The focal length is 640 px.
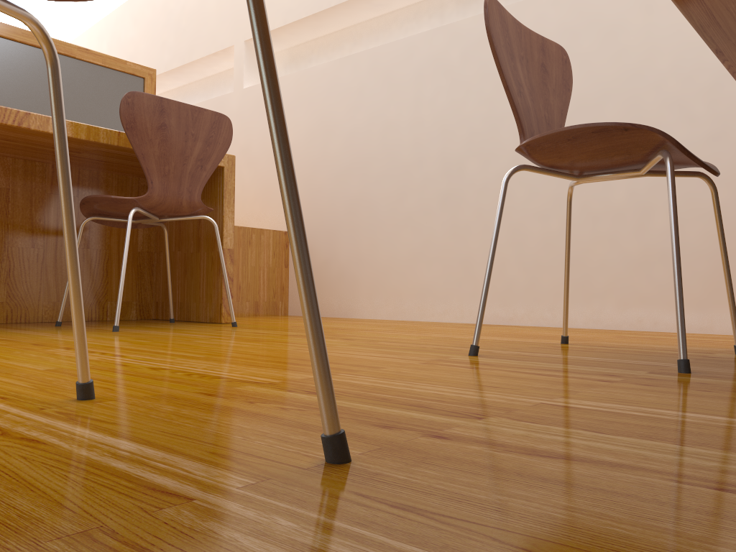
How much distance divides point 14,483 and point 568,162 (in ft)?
3.41

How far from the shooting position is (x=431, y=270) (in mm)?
2604

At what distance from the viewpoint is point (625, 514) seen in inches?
13.0

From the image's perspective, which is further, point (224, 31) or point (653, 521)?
point (224, 31)

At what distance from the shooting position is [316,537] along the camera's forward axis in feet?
0.97

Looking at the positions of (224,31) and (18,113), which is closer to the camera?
(18,113)

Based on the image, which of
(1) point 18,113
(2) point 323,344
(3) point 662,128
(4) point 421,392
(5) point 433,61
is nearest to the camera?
(2) point 323,344

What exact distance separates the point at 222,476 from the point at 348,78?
9.00 feet

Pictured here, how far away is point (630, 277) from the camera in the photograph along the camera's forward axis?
209cm

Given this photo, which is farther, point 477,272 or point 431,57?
point 431,57

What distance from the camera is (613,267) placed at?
6.98 ft

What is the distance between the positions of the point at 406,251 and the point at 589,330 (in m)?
0.87

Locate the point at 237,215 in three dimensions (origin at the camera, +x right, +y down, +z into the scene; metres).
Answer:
(-0.70, -0.33, 3.43)

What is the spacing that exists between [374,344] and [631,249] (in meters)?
1.12

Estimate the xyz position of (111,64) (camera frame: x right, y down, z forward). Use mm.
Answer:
(-990, -818, 2462)

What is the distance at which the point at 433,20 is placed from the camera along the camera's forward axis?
2902mm

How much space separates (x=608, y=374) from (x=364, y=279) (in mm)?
1952

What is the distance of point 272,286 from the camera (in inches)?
121

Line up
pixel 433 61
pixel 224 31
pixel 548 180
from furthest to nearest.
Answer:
pixel 224 31 → pixel 433 61 → pixel 548 180

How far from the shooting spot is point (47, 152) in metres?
2.06

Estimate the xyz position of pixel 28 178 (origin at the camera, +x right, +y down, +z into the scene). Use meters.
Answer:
(-1.17, -0.33, 2.19)

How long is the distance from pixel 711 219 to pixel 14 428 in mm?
1971

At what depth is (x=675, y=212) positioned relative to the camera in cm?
99
